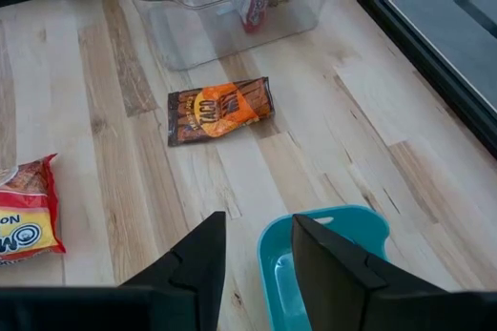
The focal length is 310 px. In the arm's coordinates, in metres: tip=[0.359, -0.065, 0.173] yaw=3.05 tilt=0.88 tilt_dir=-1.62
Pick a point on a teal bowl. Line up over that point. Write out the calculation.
Teal bowl: pixel (284, 284)
Spot straight below the gripper: (252, 300)
Error right in the picture ≈ 0.029 m
Error up in the picture ≈ 0.013 m
Picture right, in the arm's axes = (cos(yaw), sin(yaw)) = (cos(3.05), sin(3.05)) = (-0.996, 0.091)
Picture up, in the arm's axes = (-sin(yaw), cos(yaw)) = (-0.091, -0.996)
Move = error right · picture right + error up · picture up = 0.029 · (-0.996, 0.091) + 0.013 · (-0.091, -0.996) = (-0.030, -0.010) m
Goal = tip + move = (0.359, -0.065) + (-0.030, -0.010) = (0.329, -0.075) m
Length of the move = √((-0.030)² + (-0.010)²) = 0.032 m
Lined up before moving (within 0.02 m)? 0.032 ≥ 0.02, so no
